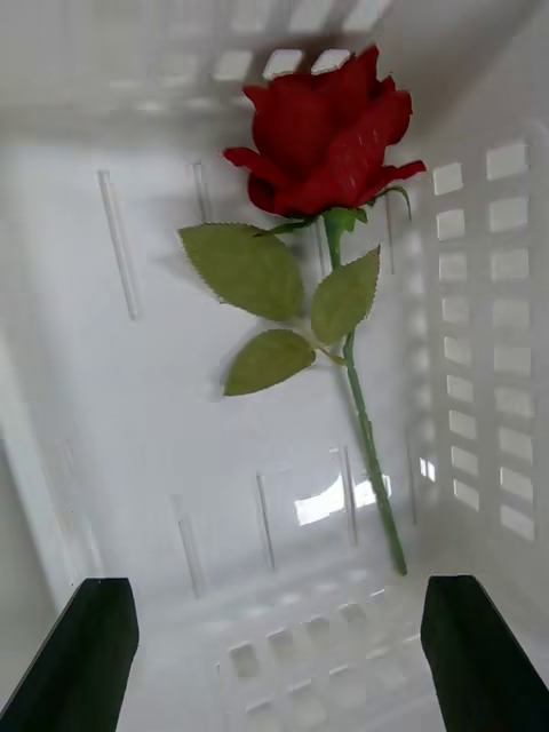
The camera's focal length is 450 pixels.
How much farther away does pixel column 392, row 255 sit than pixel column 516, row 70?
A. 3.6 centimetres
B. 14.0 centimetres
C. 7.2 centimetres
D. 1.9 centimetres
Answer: C
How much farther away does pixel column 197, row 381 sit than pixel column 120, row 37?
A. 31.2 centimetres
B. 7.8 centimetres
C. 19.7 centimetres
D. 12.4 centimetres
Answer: B
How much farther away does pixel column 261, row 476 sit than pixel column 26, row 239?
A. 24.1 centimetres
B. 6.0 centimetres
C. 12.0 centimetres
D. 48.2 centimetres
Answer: B
